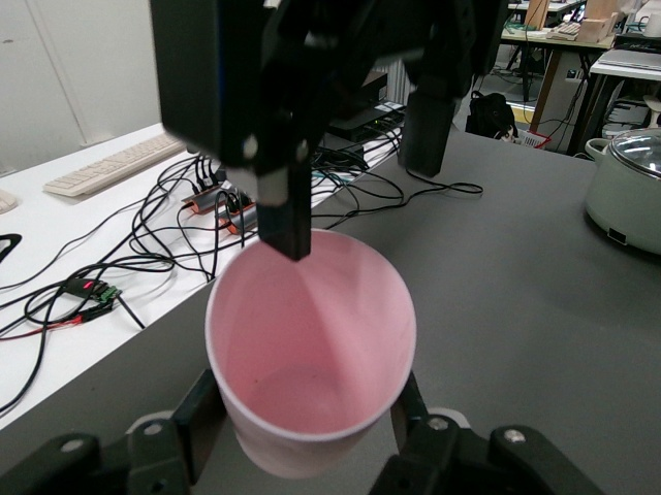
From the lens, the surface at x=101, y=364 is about 20.1 inches away.
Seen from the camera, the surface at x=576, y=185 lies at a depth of 33.8 inches.
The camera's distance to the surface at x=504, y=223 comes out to 29.3 inches.
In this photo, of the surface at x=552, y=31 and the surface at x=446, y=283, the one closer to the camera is the surface at x=446, y=283.
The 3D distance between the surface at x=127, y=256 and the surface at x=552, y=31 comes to 95.2 inches.
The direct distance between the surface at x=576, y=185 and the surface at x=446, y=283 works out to 18.4 inches.
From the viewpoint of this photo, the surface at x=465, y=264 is 25.7 inches away.
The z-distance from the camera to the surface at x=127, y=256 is 27.3 inches.
